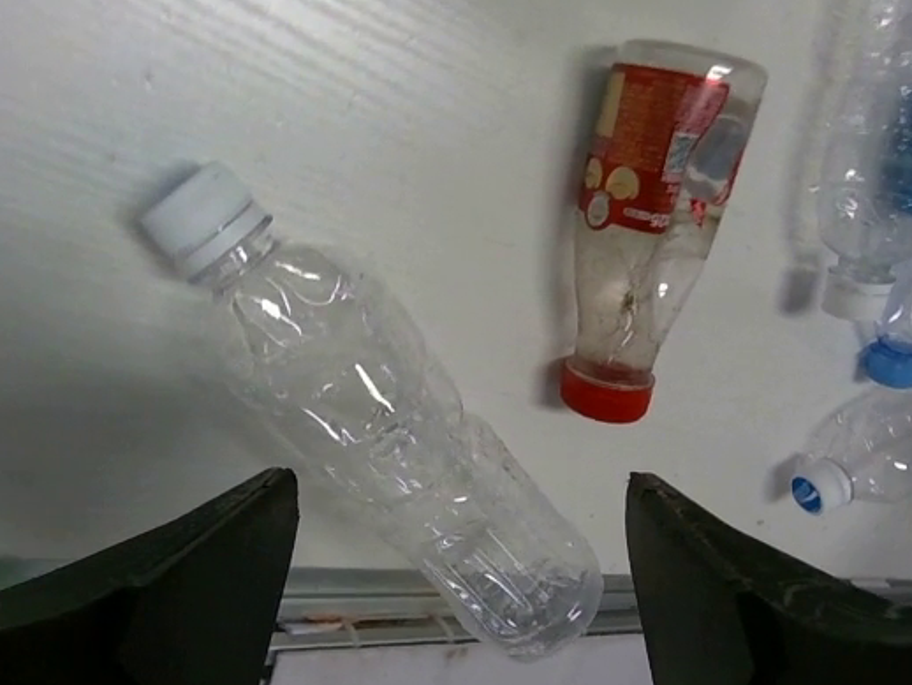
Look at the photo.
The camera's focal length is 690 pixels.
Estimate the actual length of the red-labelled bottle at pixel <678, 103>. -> about 144 millimetres
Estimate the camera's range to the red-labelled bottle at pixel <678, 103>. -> about 235 millimetres
